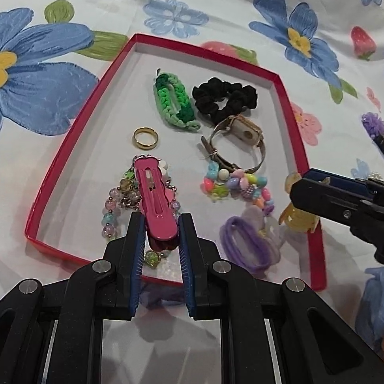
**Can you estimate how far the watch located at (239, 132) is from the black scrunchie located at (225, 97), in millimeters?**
I'd say 50 mm.

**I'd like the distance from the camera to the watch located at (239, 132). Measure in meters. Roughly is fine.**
Roughly 0.24 m.

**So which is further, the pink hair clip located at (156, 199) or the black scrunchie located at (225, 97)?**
The black scrunchie sits farther back.

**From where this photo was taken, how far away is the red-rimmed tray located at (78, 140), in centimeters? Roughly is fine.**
About 19 cm from the camera.

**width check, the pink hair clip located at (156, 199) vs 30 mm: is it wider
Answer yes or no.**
No

